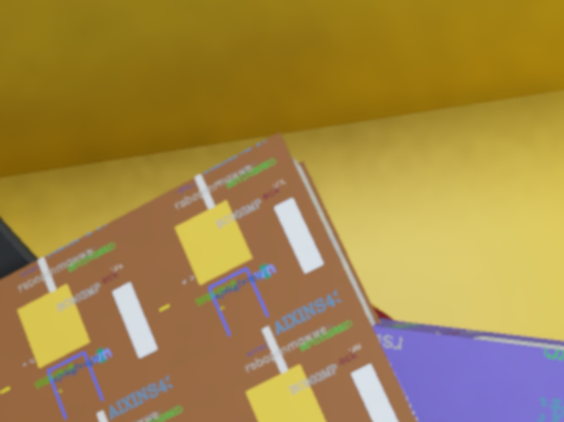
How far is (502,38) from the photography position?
0.46 m

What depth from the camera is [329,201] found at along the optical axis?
53.8 centimetres

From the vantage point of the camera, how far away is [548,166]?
543 millimetres

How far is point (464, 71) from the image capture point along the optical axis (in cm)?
49.6

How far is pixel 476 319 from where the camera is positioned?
52.7cm

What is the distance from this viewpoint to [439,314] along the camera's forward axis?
52.7cm
